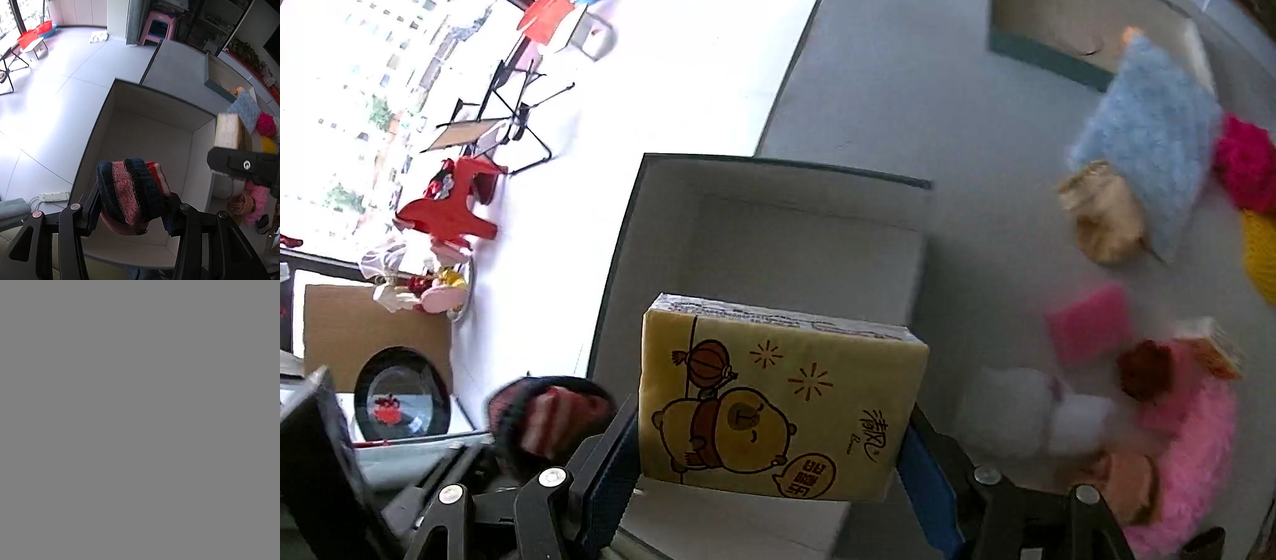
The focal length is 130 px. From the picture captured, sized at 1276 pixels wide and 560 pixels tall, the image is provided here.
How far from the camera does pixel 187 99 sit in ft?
1.137

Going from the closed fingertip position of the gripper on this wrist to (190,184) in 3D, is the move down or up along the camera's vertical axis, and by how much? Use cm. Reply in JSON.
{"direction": "down", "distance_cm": 4.8}

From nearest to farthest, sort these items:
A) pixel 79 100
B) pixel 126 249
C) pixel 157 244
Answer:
pixel 126 249
pixel 157 244
pixel 79 100

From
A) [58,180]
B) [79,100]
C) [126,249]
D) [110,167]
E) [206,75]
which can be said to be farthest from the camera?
[79,100]

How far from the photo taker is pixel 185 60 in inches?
16.27

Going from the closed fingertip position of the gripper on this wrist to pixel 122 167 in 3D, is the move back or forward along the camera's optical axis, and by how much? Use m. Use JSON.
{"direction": "back", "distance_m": 0.045}

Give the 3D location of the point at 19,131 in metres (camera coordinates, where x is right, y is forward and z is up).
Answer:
(-0.944, 0.725, 0.087)

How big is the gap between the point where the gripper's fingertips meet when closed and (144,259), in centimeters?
15.2

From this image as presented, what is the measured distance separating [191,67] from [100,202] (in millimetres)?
495

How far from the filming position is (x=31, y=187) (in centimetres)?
62.7

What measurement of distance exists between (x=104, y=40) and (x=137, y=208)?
5.510ft

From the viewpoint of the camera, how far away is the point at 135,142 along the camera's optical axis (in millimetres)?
272

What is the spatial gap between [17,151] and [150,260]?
1.082 m

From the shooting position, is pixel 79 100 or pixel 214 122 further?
pixel 79 100

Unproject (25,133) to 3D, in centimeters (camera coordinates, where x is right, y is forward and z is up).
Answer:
(-86.5, 73.0, 6.4)

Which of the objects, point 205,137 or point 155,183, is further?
point 205,137

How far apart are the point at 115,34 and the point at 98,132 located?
1609 mm

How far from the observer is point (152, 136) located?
0.936 ft

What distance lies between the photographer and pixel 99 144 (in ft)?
0.804

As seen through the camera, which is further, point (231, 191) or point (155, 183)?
point (231, 191)

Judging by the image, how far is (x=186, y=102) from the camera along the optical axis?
22.0 centimetres

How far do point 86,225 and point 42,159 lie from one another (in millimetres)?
899

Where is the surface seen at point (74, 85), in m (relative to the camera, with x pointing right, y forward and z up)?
(-0.520, 0.921, 0.453)

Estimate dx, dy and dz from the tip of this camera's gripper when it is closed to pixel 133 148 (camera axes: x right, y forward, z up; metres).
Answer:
(-0.004, 0.139, 0.025)

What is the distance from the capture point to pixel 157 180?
0.087 m

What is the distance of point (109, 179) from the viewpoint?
0.252ft

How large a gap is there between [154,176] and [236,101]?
0.448 metres
